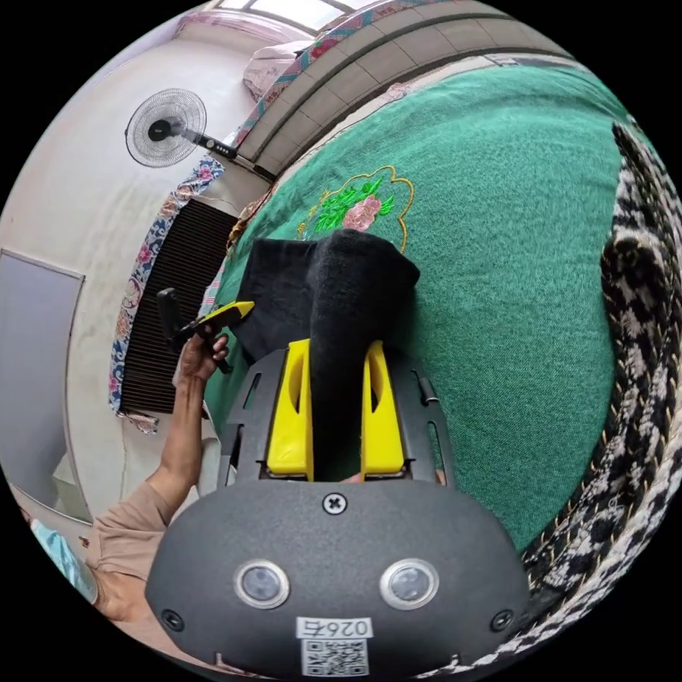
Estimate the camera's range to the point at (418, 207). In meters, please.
0.190 m.
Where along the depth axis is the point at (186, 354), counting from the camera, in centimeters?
32.9 cm.
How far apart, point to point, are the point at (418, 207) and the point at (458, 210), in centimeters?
5.1 cm.
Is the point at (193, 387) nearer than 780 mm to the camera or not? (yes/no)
Yes.
